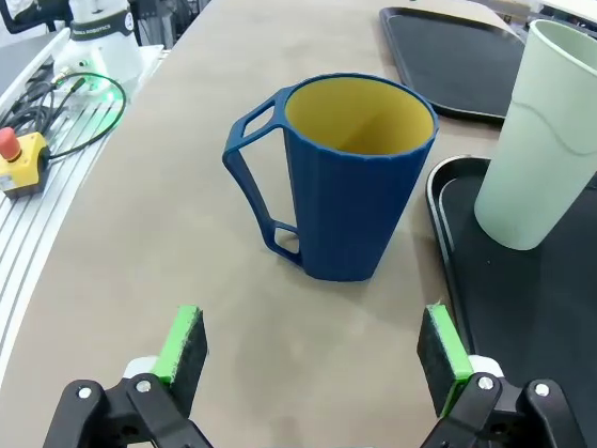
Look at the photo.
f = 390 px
- nearest pick (point (385, 419), point (177, 21)): Point (385, 419)
- which nearer point (297, 416) or point (398, 330): Point (297, 416)
- point (327, 244) depth value: 21.8 centimeters
- nearest pick (point (435, 196), point (199, 272)): Point (199, 272)
- distance between point (327, 244) and point (177, 21): 207.0 centimeters
- Distance (point (435, 196), point (385, 419)): 18.0 centimeters
- measured distance point (297, 416) to point (398, 330): 8.4 centimeters
